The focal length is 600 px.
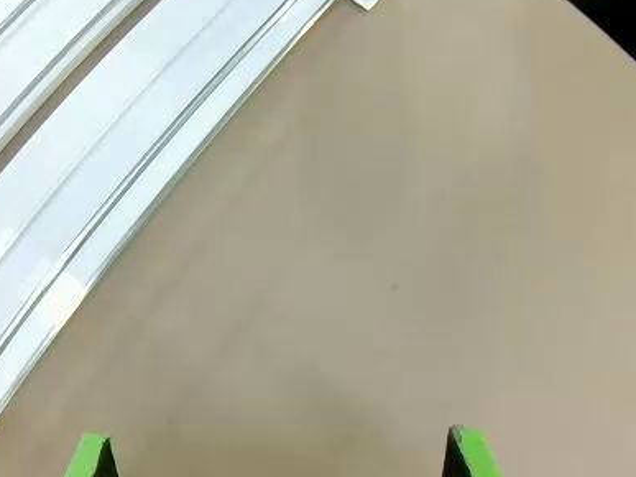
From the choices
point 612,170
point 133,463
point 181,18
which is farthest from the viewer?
point 612,170

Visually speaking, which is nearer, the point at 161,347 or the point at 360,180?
the point at 161,347

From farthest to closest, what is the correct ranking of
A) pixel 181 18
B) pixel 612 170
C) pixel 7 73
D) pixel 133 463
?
pixel 612 170 > pixel 181 18 > pixel 7 73 > pixel 133 463

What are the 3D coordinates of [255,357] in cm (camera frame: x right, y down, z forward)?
(-2.7, 5.1, 25.1)

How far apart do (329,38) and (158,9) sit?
0.285 feet

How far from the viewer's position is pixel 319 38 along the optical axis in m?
0.29

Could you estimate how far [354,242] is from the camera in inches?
10.68

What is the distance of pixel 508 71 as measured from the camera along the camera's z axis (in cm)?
31.1

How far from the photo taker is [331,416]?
25.2 centimetres

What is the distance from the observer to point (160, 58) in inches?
10.51

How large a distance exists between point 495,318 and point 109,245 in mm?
181

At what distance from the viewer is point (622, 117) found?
323 millimetres

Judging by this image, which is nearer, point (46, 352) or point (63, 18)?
point (46, 352)

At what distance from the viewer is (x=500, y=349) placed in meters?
0.28

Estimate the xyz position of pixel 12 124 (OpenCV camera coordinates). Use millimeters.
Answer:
(-139, -53, 246)

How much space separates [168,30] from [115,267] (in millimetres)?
116

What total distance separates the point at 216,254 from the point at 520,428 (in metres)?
0.17

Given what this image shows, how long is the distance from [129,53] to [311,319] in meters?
0.15

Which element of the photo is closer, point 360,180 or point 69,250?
point 69,250

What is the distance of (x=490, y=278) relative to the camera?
0.924ft

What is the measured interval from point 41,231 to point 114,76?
0.259 feet

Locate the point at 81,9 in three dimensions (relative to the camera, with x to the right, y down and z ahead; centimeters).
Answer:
(-11.6, -11.4, 26.5)

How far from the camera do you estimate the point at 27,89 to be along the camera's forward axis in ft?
0.82
